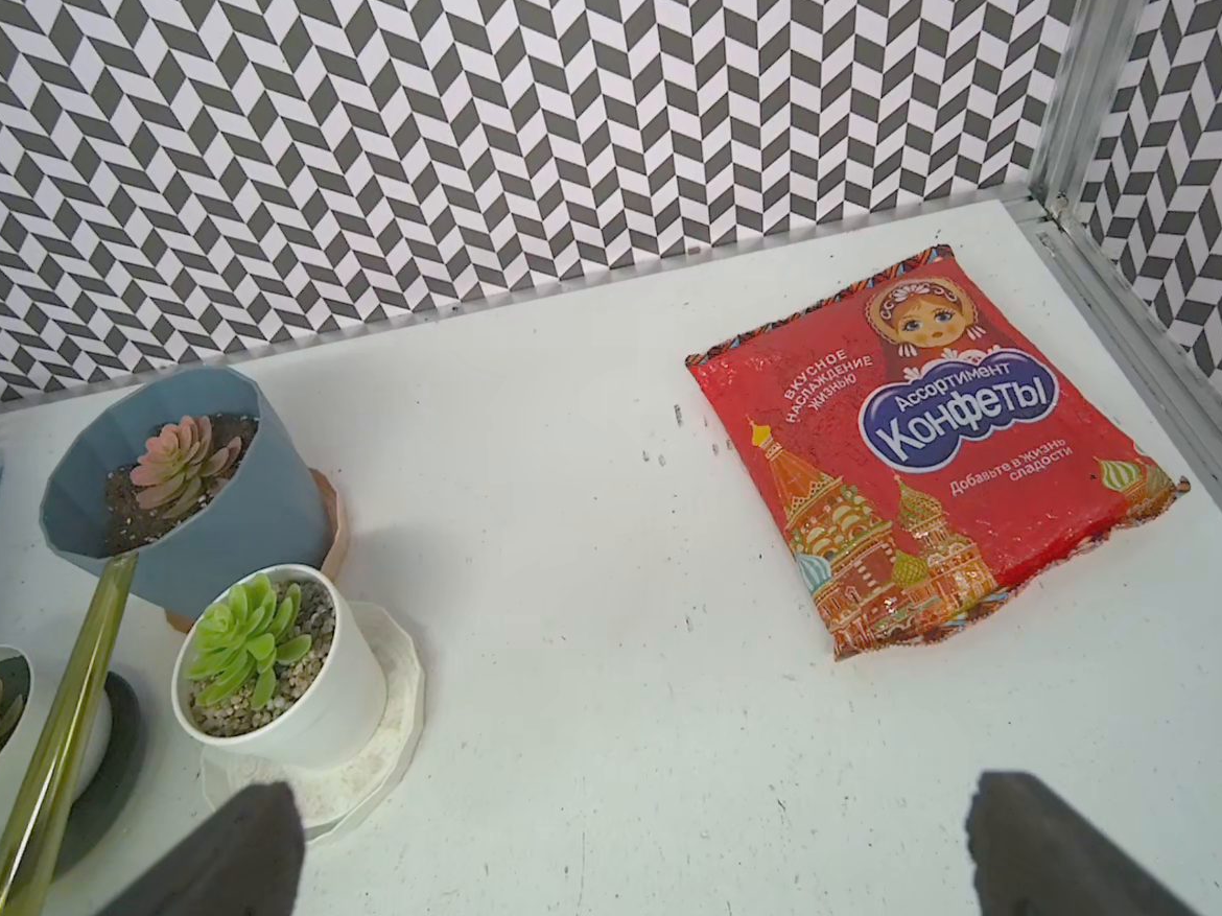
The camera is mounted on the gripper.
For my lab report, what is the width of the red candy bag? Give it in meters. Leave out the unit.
0.195
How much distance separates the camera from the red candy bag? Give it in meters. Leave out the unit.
0.420
